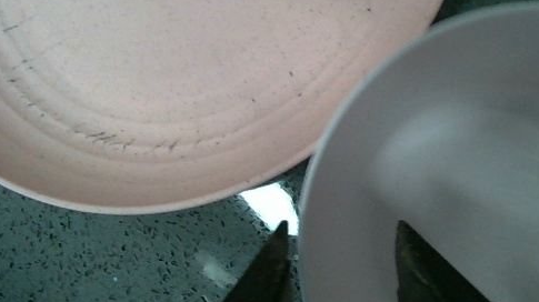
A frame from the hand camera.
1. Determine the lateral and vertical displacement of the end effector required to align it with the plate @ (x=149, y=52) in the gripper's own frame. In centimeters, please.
The in-plane displacement between the gripper axis and the plate @ (x=149, y=52) amounts to 6.4 cm left and 1.2 cm up.
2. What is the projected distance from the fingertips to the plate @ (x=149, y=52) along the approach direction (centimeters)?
In the pointing direction, the distance still to close between the jaws and the plate @ (x=149, y=52) is 8.5 cm.
